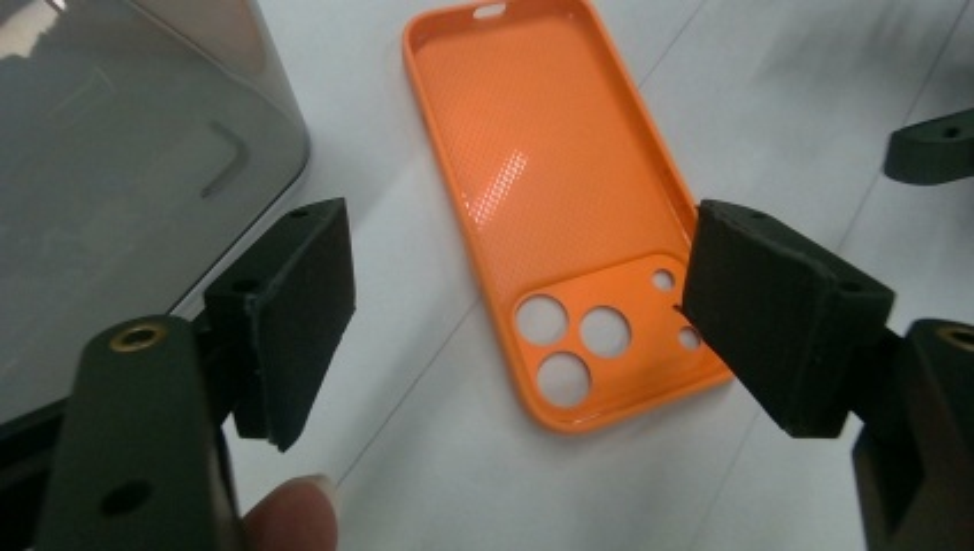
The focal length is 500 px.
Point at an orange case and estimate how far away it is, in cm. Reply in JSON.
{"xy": [573, 203], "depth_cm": 17.0}
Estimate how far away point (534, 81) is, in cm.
18.4
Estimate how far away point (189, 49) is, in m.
0.101
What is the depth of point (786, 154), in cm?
18.8
